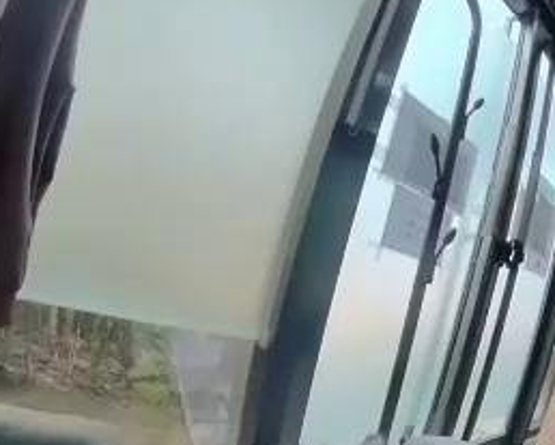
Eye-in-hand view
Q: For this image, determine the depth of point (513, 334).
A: About 129.3 centimetres.
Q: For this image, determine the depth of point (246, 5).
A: About 84.3 centimetres.
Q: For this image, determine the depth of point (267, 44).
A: About 86.7 centimetres.
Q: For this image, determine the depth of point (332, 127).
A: About 83.6 centimetres.
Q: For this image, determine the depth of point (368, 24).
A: About 87.9 centimetres.
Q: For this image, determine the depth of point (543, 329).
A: About 138.7 centimetres.
